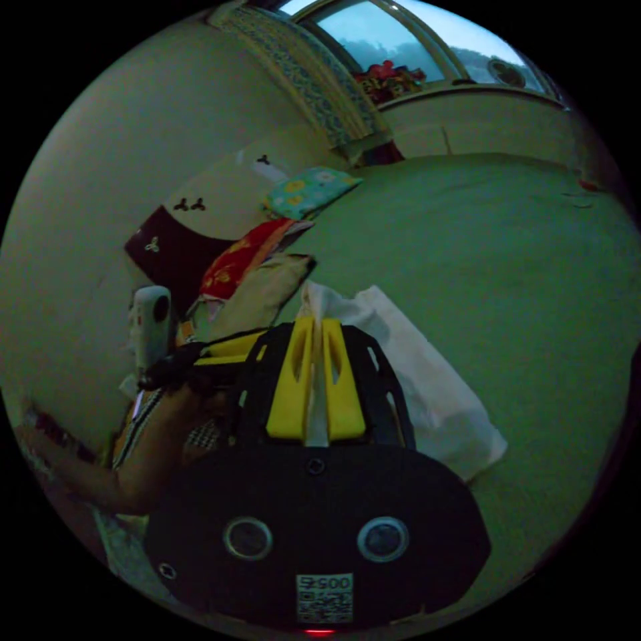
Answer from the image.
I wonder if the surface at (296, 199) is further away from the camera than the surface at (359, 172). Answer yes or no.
No
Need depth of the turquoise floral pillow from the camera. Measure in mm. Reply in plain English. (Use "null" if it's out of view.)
Depth: 1272 mm.
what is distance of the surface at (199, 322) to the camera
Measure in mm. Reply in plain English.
1185 mm or so.
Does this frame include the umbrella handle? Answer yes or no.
No
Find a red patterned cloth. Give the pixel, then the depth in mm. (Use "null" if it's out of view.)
(235, 260), 1096 mm
